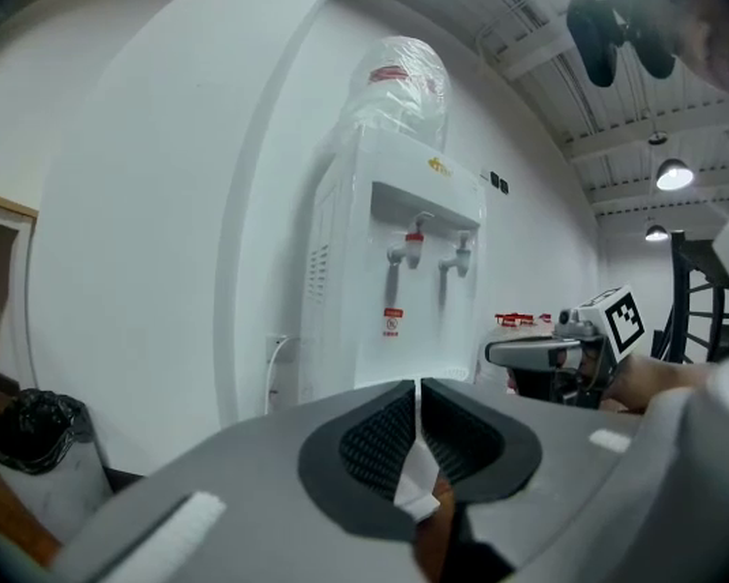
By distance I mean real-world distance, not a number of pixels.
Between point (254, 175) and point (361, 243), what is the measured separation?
578 millimetres

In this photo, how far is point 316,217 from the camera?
0.452 meters

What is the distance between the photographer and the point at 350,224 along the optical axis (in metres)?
0.255

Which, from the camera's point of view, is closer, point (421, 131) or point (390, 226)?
point (390, 226)

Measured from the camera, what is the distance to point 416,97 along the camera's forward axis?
0.338 m

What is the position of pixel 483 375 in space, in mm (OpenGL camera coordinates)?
(618, -447, -954)

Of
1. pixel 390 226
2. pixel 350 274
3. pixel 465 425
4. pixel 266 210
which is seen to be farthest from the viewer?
pixel 266 210

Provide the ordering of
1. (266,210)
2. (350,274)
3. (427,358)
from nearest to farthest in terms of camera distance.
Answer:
(350,274)
(427,358)
(266,210)

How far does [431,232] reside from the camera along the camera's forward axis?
0.352m

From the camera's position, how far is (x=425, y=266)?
1.154 feet

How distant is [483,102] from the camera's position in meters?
1.128

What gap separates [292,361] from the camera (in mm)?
650

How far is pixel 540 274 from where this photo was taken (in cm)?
143.1

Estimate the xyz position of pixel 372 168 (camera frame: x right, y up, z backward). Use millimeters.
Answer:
(11, 173, -260)

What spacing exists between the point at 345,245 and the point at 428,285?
177mm

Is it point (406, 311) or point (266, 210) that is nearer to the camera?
point (406, 311)

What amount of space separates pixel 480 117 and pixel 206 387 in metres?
2.034

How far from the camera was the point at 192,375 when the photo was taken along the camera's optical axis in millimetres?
331

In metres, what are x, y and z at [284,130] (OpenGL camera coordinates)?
(-0.297, 0.586, -0.599)

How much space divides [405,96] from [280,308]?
0.674m

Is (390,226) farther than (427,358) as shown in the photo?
No

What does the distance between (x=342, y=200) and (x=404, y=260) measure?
0.135 m

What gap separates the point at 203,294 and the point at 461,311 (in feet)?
1.665
